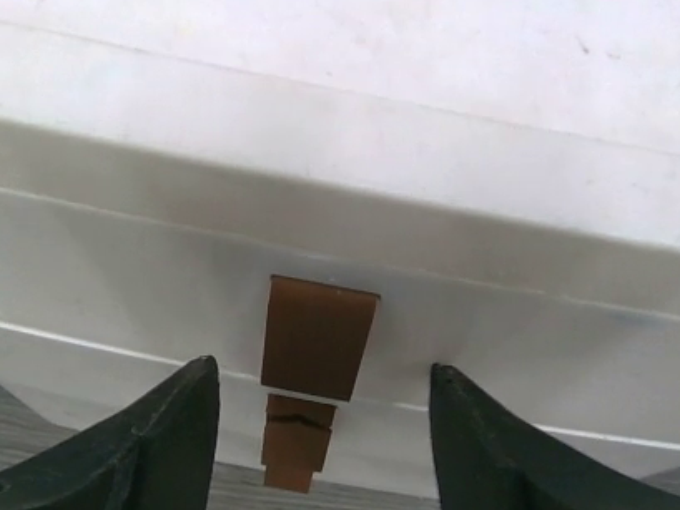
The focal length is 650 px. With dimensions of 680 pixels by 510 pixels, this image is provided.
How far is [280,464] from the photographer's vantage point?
206 millimetres

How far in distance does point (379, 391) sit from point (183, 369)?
0.178 feet

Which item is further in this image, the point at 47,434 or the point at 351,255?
the point at 47,434

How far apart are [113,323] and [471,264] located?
0.303ft

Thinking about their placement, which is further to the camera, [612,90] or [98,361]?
[98,361]

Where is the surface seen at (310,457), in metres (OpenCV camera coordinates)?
(-0.009, 0.064, 0.201)

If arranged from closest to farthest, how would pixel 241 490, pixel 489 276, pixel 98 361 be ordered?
pixel 489 276 → pixel 98 361 → pixel 241 490

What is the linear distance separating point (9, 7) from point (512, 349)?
110 mm

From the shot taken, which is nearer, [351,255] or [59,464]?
[59,464]

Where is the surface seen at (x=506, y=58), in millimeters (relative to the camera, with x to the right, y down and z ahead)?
(29, -34, 116)

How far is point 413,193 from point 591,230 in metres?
0.026

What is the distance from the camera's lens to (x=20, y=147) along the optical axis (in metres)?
0.097

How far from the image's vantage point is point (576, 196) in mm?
93

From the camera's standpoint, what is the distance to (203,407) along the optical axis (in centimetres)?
13.0

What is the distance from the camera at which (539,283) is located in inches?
4.16

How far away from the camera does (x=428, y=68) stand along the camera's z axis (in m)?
0.113

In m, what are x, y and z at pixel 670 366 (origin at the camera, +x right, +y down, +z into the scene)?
(0.066, 0.022, 0.127)

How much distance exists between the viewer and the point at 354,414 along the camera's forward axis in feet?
0.615

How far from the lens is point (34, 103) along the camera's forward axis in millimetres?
91

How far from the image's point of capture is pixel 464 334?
0.128 metres

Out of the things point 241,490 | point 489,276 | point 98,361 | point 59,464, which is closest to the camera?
point 59,464

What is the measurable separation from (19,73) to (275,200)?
1.56 inches
